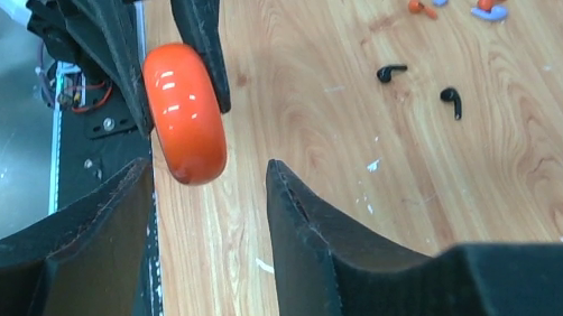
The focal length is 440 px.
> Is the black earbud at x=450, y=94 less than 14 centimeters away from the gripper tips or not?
no
